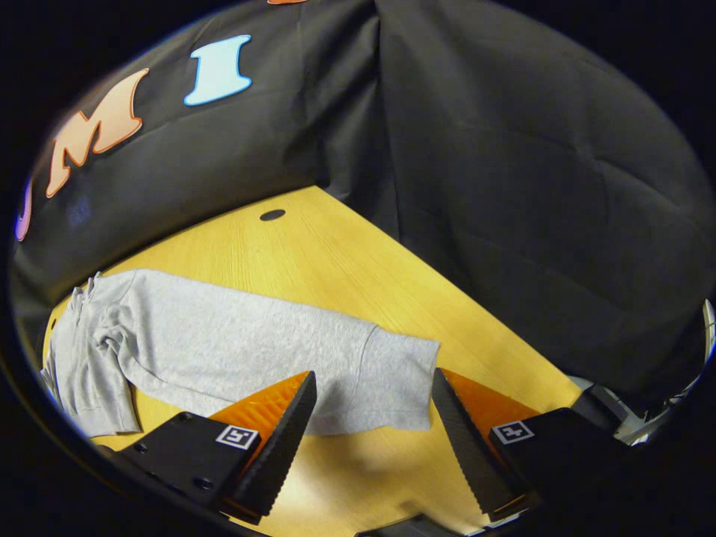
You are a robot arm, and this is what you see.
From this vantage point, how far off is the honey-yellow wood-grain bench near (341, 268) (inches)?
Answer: 12.1
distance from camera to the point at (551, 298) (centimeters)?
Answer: 52.2
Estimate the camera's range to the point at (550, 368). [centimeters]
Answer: 15.5
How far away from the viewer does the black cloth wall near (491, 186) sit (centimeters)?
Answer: 55.9
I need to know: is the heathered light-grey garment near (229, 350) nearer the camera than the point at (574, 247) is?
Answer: Yes
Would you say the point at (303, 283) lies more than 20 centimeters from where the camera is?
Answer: Yes
